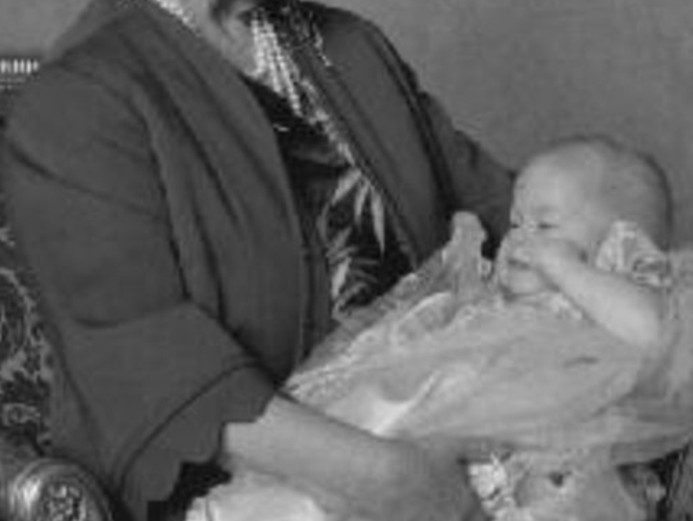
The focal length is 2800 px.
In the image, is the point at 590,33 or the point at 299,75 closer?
the point at 299,75

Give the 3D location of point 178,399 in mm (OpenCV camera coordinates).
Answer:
(-168, 138, 2797)

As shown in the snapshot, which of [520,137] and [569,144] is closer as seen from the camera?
[569,144]

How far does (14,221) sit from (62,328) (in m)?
0.14

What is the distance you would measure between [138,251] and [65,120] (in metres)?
0.17

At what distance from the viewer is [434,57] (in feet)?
14.6

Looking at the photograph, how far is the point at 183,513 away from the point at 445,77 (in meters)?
1.71

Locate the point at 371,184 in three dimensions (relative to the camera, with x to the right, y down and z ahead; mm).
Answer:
(28, -87, 3180)

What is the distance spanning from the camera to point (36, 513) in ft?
9.23

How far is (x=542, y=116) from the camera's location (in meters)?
4.49

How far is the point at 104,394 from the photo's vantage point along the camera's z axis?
285cm

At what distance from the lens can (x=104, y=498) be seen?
9.37ft

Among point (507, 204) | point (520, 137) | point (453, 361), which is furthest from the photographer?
point (520, 137)

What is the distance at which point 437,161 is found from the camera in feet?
10.9

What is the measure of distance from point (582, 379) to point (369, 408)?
0.21m

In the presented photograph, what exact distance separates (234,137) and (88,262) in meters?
0.25

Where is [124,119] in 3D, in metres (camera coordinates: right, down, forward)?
(-0.23, -0.15, 2.94)

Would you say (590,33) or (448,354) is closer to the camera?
(448,354)

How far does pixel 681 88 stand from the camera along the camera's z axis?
14.9 ft

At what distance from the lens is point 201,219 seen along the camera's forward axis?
2933 mm

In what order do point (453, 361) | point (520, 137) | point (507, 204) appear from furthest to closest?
1. point (520, 137)
2. point (507, 204)
3. point (453, 361)

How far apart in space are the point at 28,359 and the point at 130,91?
564 mm

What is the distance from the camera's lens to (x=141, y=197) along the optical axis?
2903 mm
